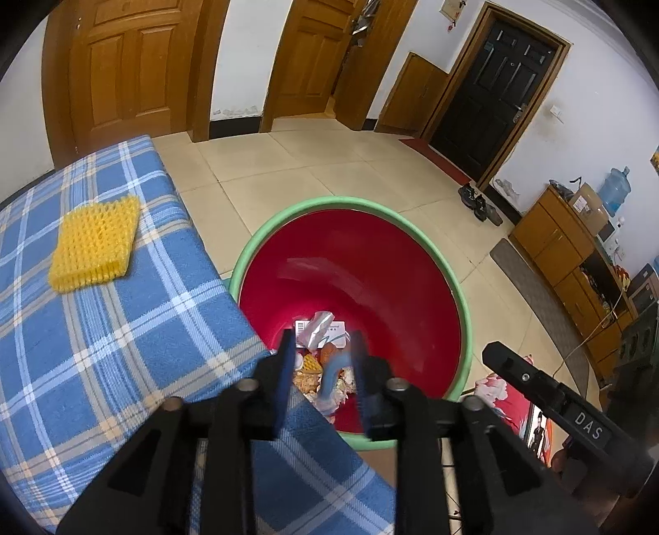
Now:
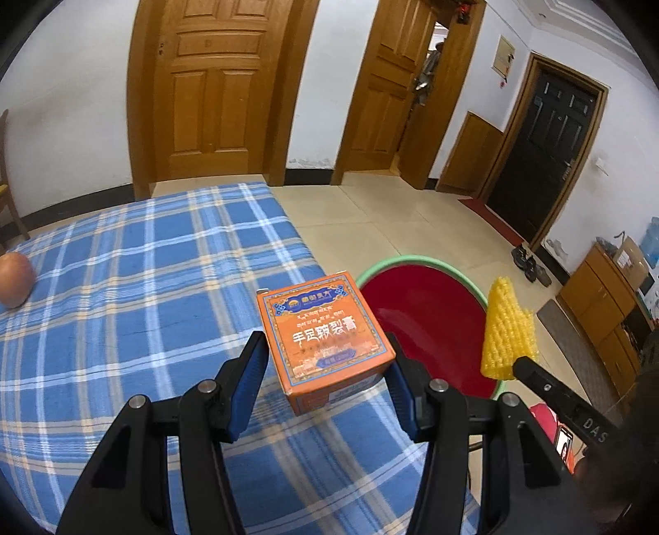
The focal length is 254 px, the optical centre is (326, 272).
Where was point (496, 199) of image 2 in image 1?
[440, 139]
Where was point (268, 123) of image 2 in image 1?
[189, 77]
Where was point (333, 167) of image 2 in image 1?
[261, 114]
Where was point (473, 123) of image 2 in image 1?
[416, 63]
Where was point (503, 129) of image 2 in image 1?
[448, 70]
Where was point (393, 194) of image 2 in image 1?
[328, 136]
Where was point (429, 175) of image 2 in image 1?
[367, 116]
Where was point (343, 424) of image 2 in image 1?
hidden
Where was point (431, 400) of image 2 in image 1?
on the gripper
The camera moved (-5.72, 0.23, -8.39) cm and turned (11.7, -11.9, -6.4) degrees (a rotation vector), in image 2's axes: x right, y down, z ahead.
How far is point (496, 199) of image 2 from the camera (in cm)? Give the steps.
Match in image 1: (440, 139)
Lens distortion: too large to triangulate
Depth ≈ 231.7 cm
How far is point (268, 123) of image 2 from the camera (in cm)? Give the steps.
Match in image 1: (189, 77)
Lens distortion: too large to triangulate
Depth ≈ 141.7 cm
